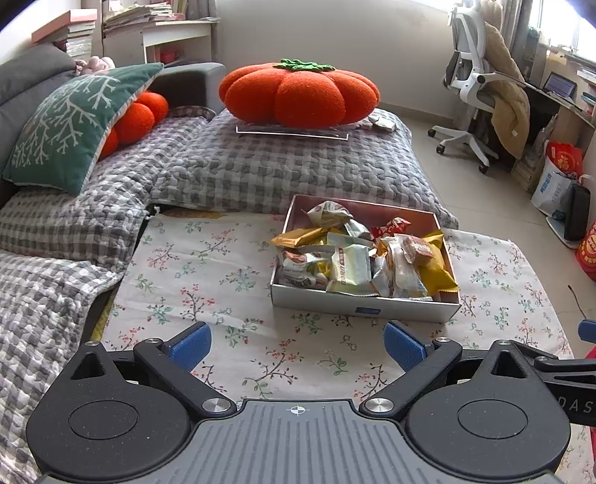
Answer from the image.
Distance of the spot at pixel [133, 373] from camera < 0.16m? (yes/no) yes
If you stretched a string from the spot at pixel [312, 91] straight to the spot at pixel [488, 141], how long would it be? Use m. 1.831m
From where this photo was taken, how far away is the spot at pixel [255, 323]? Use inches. 13.8in
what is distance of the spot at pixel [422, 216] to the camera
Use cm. 45.7cm
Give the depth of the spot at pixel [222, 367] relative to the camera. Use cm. 30.5cm
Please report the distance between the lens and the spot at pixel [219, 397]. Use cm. 6.3cm
